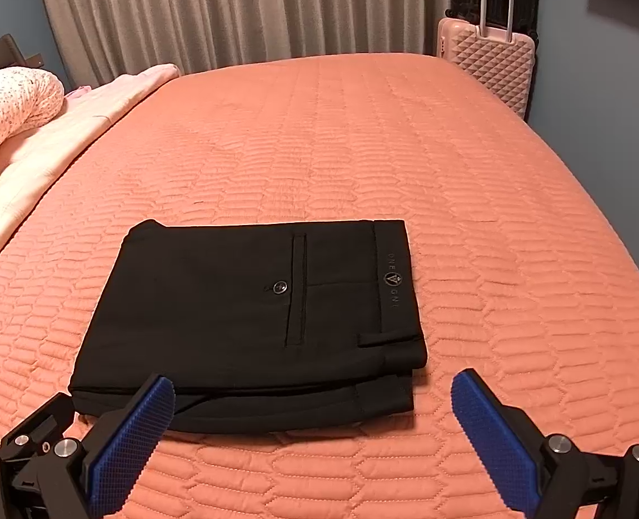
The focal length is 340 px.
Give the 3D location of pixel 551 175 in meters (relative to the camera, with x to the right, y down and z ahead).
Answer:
(0.440, -0.162, 0.530)

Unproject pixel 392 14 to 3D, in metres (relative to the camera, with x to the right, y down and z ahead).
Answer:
(0.362, -1.187, 1.324)

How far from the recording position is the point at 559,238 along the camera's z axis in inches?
16.20

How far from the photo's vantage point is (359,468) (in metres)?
0.239

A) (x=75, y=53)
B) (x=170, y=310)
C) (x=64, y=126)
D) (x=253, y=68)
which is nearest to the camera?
(x=170, y=310)

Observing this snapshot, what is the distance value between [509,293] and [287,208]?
31.8cm

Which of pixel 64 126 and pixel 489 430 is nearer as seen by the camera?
pixel 489 430

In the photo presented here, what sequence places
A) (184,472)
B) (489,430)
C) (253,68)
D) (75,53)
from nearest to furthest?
1. (489,430)
2. (184,472)
3. (253,68)
4. (75,53)

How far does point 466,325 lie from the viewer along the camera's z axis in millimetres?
329

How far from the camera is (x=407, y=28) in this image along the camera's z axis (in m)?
1.341

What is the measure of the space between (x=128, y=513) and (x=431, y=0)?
1902 mm

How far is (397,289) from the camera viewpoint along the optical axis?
35.2 centimetres

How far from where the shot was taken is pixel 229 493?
0.227 metres

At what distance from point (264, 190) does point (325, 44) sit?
1.385 meters

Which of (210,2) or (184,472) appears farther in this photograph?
(210,2)

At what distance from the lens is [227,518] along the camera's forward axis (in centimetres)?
21.0

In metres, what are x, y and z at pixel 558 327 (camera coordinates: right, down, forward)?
(0.269, 0.072, 0.313)

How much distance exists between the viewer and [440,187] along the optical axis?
0.505 meters

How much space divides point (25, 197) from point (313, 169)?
69.8 cm

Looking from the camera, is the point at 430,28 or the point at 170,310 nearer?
the point at 170,310

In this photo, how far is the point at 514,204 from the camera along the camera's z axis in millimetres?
469

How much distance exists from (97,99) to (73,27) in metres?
1.095

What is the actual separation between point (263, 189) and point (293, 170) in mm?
70
